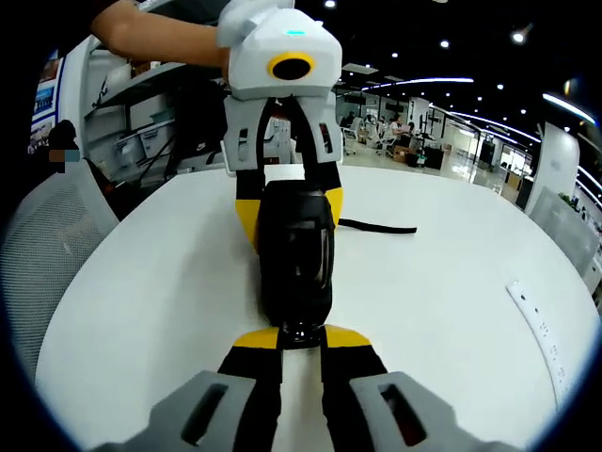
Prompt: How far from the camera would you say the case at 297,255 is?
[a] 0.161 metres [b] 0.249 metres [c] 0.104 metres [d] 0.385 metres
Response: c

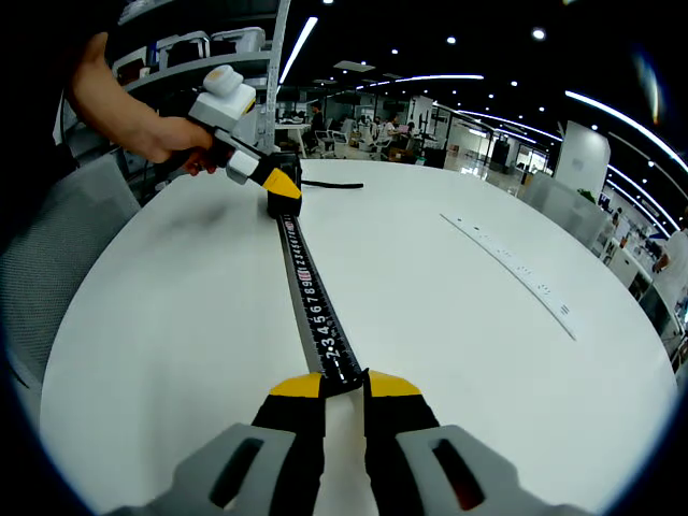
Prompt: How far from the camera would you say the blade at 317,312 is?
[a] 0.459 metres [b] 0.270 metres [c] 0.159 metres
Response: c

